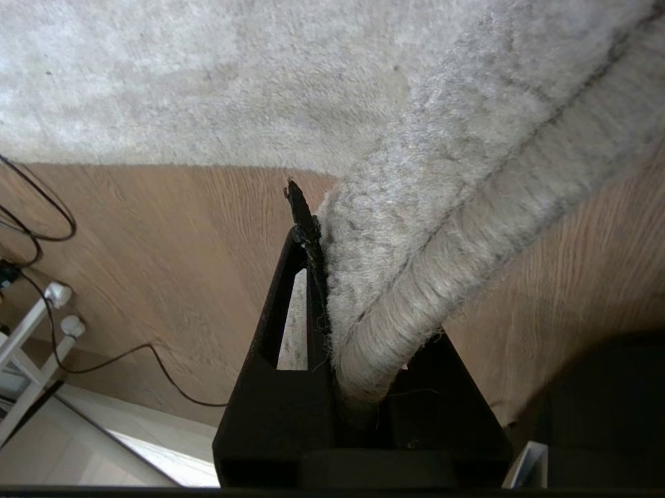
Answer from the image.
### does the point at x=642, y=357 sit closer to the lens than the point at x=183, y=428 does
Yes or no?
Yes

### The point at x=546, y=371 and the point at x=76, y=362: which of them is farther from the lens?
point at x=76, y=362

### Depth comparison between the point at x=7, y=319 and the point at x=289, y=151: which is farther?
point at x=7, y=319

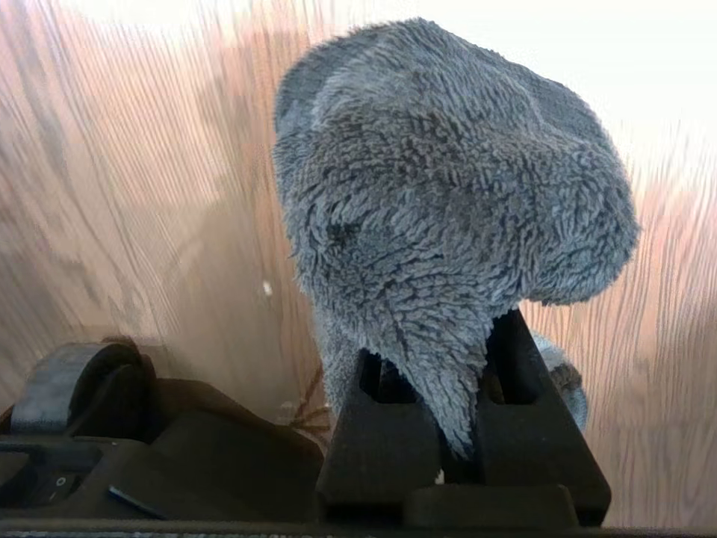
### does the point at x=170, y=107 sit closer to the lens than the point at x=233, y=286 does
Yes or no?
Yes

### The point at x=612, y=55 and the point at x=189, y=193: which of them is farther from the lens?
point at x=189, y=193

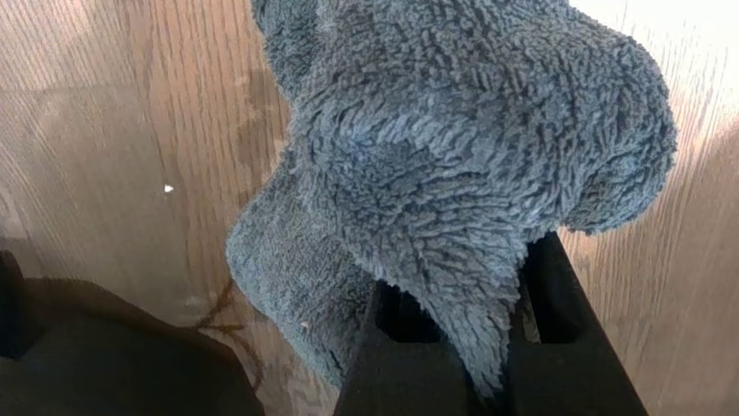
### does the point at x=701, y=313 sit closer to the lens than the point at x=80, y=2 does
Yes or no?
No

